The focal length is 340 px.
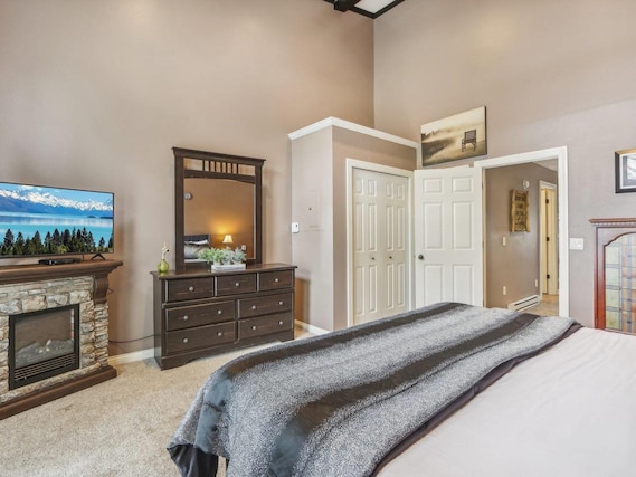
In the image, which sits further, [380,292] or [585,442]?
[380,292]

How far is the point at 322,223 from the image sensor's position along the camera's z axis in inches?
156

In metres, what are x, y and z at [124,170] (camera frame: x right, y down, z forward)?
(-1.80, -0.64, 3.23)

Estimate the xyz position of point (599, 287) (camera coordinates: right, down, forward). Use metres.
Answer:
(2.54, 0.44, 3.05)

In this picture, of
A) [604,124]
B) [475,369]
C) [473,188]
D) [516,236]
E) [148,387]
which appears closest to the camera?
[475,369]

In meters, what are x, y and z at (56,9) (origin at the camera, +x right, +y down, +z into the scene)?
(-2.19, -1.92, 2.91)

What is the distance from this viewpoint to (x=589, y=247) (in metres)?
3.27

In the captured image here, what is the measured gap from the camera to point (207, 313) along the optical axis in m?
3.20

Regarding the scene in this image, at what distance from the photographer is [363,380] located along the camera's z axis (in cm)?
112

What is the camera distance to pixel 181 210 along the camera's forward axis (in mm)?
3494

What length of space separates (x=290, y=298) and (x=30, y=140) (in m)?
2.65

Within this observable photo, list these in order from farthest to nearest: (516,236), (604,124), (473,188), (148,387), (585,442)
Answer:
(516,236) > (473,188) > (604,124) > (148,387) > (585,442)

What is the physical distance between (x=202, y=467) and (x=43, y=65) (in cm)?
331

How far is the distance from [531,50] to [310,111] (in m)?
2.60

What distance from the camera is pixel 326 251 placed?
3.92 metres

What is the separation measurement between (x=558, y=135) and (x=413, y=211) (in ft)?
5.90

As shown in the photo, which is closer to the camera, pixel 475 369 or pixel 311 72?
pixel 475 369

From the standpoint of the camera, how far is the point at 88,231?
2826mm

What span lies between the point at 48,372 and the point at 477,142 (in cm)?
470

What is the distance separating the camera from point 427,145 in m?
4.62

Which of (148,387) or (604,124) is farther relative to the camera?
(604,124)

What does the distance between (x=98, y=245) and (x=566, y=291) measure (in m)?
4.35

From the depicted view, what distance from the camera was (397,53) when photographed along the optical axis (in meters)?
5.03
